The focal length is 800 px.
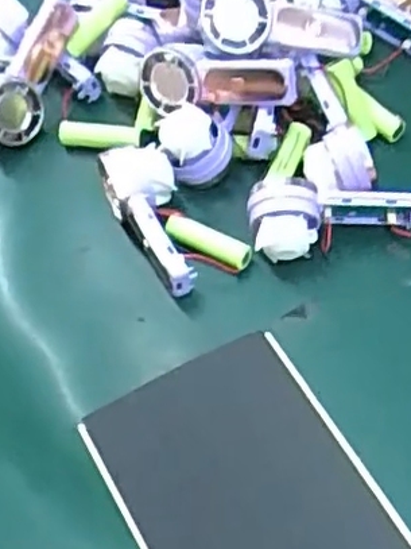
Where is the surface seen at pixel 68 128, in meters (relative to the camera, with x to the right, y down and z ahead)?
(-0.085, -0.090, 0.528)

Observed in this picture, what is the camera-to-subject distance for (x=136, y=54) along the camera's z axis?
0.529 m

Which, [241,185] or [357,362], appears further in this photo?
[241,185]

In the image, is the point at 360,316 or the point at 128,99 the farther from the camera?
the point at 128,99

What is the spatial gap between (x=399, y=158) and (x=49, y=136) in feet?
0.737

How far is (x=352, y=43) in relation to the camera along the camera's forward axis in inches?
18.63

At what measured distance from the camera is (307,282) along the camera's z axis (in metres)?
0.442

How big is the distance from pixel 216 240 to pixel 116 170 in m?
0.074

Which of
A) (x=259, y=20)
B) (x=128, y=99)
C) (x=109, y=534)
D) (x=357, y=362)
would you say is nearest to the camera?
(x=109, y=534)

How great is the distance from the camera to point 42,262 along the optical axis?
47.3cm

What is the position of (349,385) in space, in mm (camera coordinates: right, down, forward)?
(74, 57, 403)

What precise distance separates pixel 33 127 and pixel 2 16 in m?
0.084

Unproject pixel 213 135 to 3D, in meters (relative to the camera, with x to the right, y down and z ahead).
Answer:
(0.006, -0.080, 0.479)

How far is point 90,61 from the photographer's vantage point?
0.542 metres

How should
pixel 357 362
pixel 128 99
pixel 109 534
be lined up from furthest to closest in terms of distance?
pixel 128 99, pixel 357 362, pixel 109 534

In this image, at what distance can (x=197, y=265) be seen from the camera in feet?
1.467

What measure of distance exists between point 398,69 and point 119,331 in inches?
10.10

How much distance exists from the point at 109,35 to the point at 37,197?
11.2 centimetres

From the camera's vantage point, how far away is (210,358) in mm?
408

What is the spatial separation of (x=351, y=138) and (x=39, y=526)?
26.4 cm

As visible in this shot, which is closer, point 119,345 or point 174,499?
point 174,499

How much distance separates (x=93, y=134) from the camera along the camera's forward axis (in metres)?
0.525

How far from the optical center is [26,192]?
1.684ft
